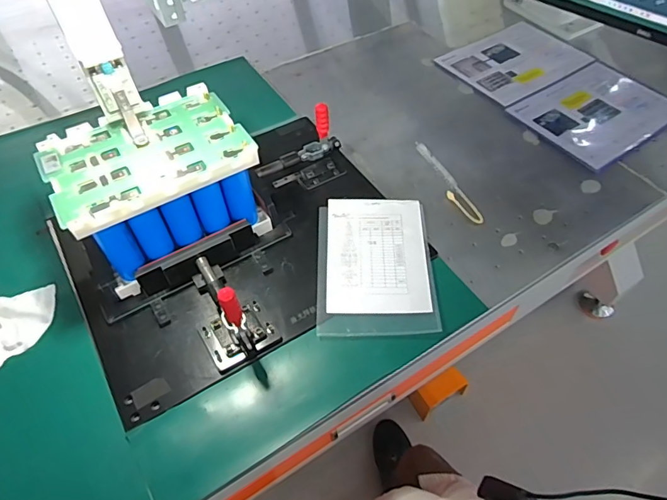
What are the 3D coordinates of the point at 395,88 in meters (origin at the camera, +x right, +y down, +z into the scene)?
(0.126, -0.328, 0.943)

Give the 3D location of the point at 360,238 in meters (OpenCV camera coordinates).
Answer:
(0.042, -0.017, 0.713)

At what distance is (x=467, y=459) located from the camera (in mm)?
1255

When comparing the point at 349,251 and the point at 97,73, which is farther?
the point at 349,251

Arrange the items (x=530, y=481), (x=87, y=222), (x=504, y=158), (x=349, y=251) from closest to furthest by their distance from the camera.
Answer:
(x=87, y=222) → (x=349, y=251) → (x=504, y=158) → (x=530, y=481)

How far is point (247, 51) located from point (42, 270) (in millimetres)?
642

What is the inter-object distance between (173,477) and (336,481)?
75.3cm

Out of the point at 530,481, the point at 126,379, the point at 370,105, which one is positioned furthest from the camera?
the point at 530,481

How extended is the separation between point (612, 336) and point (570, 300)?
16.8 cm

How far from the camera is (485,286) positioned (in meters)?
0.668

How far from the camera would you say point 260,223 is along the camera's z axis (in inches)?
27.06

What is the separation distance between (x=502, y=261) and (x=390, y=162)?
0.858 feet

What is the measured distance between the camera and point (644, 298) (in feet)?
4.611

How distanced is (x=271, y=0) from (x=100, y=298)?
89.4 centimetres

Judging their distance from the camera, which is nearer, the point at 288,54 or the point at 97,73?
the point at 97,73

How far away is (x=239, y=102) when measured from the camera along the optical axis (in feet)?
3.048

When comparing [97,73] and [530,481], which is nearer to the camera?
[97,73]

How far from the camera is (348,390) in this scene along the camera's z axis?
1.939 ft

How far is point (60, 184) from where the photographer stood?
1.886 feet

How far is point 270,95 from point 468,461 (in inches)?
41.66

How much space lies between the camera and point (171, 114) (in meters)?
0.655

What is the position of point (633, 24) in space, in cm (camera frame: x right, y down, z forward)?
(48.9, -36.8, 75.0)

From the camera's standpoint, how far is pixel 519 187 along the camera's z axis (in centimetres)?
78.5
